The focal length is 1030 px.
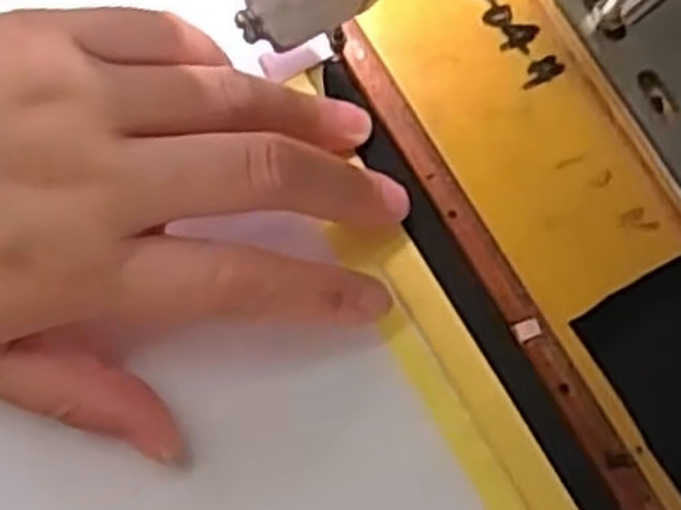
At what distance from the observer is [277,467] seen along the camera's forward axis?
25.7cm

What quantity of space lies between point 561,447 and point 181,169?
0.390 ft

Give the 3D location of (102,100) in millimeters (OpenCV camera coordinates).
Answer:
(-52, -34, 223)

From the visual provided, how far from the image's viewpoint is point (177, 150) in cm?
22.7

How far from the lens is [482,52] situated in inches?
10.83

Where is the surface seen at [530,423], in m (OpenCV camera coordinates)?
(0.047, 0.042, 0.267)

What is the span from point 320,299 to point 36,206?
69 mm

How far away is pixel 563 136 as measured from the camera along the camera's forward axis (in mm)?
272

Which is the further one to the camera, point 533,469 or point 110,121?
point 533,469

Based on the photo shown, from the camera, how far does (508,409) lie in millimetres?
268

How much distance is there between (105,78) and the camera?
224 mm

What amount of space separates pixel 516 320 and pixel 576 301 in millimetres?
16

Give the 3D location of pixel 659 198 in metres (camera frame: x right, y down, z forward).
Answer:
(0.080, -0.014, 0.271)

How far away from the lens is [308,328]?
0.827 ft

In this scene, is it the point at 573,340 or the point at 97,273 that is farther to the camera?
the point at 573,340

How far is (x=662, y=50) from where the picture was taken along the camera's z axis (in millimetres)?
271

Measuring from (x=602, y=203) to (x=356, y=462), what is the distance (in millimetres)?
91

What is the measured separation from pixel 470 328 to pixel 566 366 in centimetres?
2.5

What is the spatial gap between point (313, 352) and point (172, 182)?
0.062 meters

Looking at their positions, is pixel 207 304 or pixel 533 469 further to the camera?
pixel 533 469

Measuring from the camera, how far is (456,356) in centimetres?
27.0
